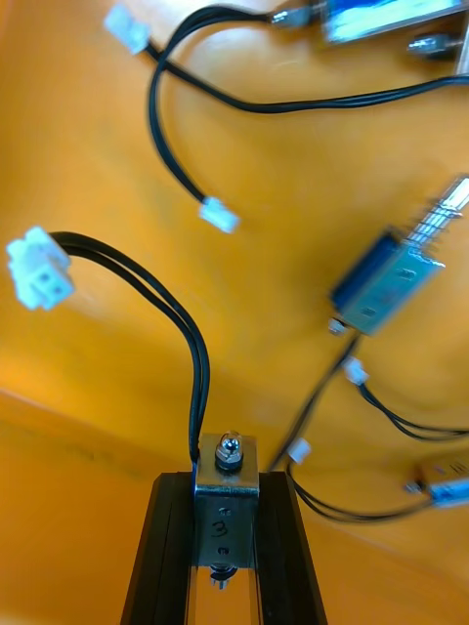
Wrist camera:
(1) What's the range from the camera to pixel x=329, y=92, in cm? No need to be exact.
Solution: Somewhere near 10 cm.
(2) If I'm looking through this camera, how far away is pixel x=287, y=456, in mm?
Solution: Roughly 164 mm from the viewpoint.
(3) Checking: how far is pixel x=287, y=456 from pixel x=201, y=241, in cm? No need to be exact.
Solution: Around 10 cm.
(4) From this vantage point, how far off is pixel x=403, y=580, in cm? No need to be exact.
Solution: That's 19 cm.
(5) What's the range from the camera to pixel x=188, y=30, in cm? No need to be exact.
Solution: About 9 cm from the camera.
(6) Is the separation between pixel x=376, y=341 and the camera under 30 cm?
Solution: yes
